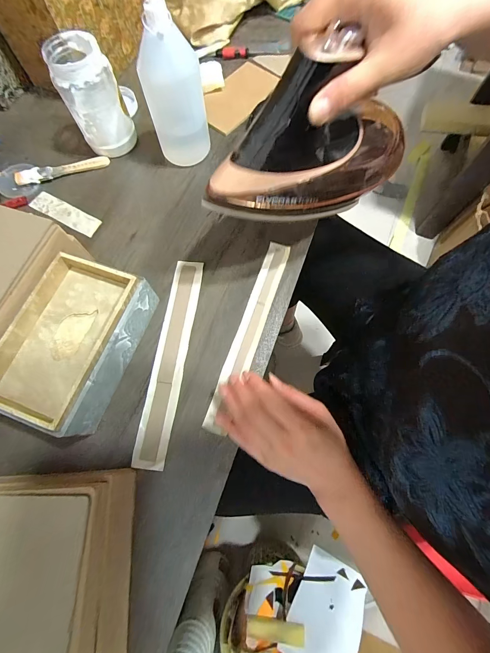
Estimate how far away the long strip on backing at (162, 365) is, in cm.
35.6
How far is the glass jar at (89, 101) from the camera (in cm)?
41.7
